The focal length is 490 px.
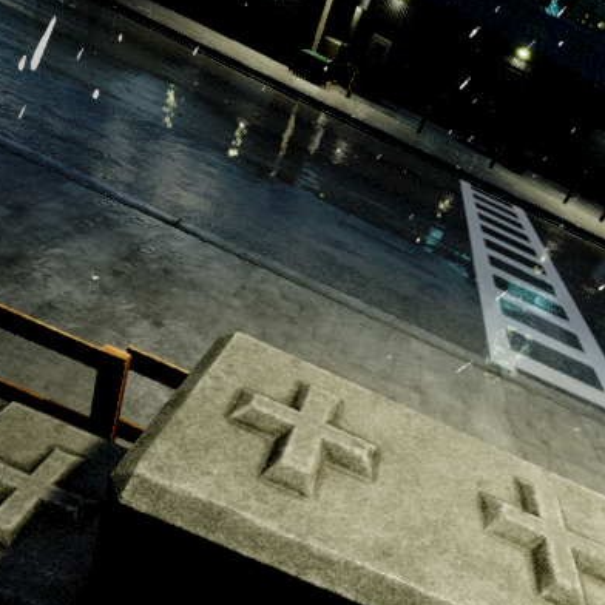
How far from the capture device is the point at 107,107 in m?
11.1

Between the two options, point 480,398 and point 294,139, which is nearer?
point 480,398

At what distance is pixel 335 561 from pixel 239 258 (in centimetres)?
577

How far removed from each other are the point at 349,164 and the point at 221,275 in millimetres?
9821

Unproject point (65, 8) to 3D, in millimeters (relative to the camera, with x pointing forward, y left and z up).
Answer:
(17968, 7608, 9374)

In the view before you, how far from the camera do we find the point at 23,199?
619 centimetres

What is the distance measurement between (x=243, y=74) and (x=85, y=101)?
36.3ft

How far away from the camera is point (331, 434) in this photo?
172cm

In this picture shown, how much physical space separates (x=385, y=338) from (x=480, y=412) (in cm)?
154

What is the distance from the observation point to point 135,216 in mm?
6833

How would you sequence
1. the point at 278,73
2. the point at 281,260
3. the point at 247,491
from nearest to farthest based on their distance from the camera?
1. the point at 247,491
2. the point at 281,260
3. the point at 278,73

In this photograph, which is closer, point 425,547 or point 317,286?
point 425,547

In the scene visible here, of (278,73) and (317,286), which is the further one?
(278,73)

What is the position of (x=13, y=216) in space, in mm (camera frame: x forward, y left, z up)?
(5797, 3146, 891)

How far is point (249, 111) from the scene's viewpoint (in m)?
15.8

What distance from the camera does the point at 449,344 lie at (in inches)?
273

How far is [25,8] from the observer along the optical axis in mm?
15728

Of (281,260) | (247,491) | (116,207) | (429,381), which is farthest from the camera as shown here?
(281,260)

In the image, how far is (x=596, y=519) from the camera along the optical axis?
191cm

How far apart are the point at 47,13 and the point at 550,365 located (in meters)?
17.1

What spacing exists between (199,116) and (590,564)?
13.3 meters

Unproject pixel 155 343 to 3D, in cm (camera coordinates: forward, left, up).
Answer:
(479, 139, -41)

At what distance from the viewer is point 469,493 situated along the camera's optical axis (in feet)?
5.86
